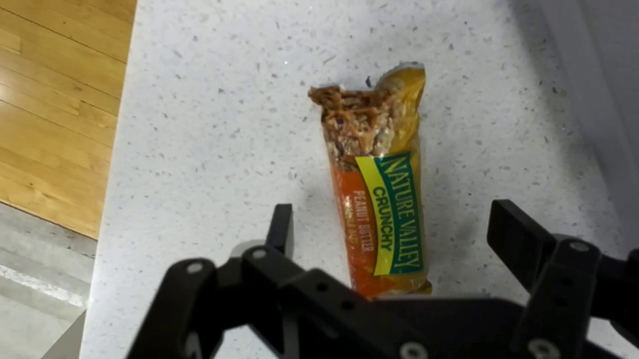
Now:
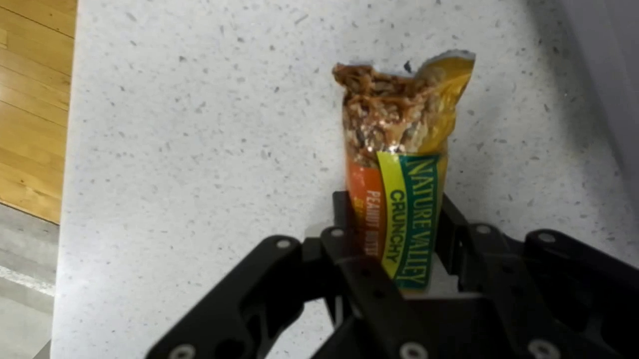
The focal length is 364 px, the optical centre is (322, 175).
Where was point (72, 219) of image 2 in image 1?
[110, 230]
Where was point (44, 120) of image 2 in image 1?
[55, 125]
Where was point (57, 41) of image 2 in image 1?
[69, 47]
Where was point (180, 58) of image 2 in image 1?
[219, 90]
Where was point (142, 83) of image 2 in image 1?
[183, 111]
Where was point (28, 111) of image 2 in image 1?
[39, 116]
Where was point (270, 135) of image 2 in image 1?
[297, 158]
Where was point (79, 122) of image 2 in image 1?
[123, 144]
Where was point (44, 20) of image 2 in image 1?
[58, 28]
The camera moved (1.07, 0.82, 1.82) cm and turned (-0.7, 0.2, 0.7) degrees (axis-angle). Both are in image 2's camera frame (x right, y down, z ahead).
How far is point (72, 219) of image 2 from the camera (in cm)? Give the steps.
Match in image 1: (110, 230)
Lens distortion: small
Corrected for the turn = (110, 230) rotated by (0.7, -0.2, -0.7) degrees = (109, 228)
Parallax in x = 109 − 72 = 37 px
Pixels from centre = 109 − 322 = -213 px
Depth = (focal length × move right − pixels from centre × move ahead) / parallax = (364 × 1.07 − (-213) × 1.82) / 37 = (389.48 − (-387.66)) / 37 = 777.14 / 37 = 21.0 cm
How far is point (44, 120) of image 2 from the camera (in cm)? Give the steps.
Match in image 1: (55, 125)
Lens distortion: small
Corrected for the turn = (55, 125) rotated by (0.7, -0.2, -0.7) degrees = (52, 124)
Parallax in x = 52 − 44 = 8 px, too small to triangulate
Depth ≈ 115.5 cm
